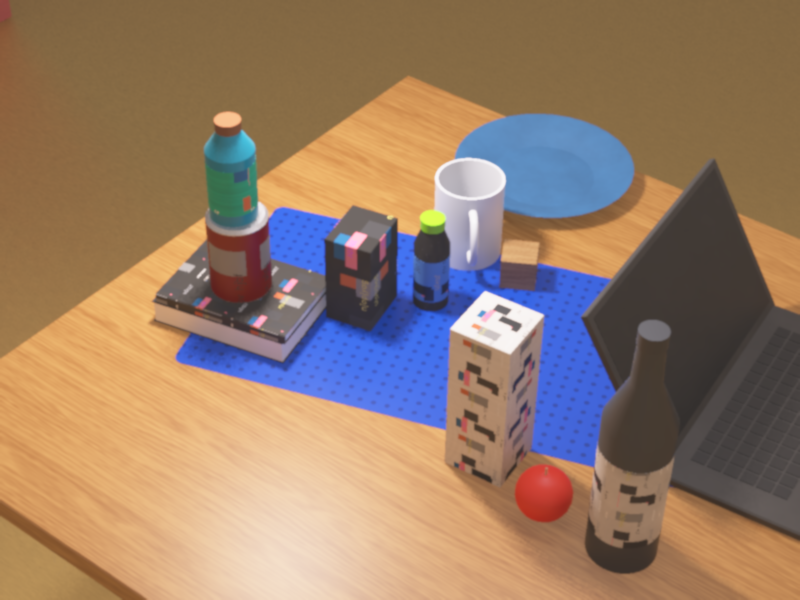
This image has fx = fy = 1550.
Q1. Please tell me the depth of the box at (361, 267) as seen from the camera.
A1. 1.82 m

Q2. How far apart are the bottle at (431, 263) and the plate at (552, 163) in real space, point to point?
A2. 0.37 m

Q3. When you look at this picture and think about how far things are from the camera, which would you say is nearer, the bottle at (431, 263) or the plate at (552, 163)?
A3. the bottle

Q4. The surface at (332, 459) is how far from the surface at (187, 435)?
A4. 0.17 m

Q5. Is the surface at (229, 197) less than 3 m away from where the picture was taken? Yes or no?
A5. yes

